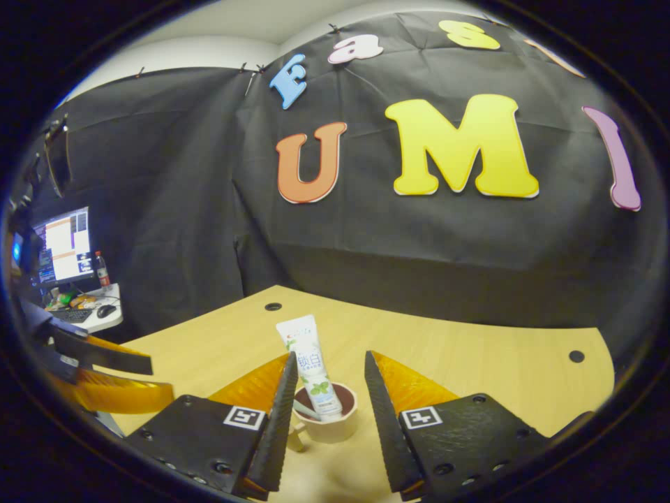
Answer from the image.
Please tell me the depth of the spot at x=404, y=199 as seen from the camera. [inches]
~21.0 inches
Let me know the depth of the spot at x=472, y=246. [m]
~0.439 metres
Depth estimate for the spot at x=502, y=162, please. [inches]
~14.0 inches
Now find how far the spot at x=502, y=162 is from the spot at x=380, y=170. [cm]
~32.1 centimetres
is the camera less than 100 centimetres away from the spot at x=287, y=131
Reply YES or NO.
YES
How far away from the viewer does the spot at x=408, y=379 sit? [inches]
~3.8 inches
